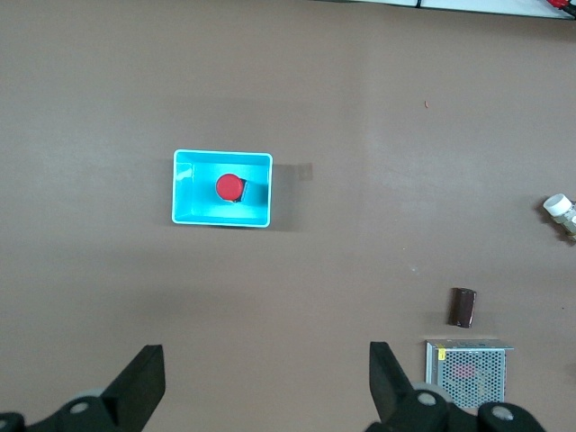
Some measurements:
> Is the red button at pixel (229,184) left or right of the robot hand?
left
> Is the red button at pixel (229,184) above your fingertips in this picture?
yes
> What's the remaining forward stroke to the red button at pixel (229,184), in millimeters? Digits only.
337
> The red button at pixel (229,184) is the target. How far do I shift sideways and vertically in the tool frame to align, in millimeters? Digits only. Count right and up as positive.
(-78, 82)
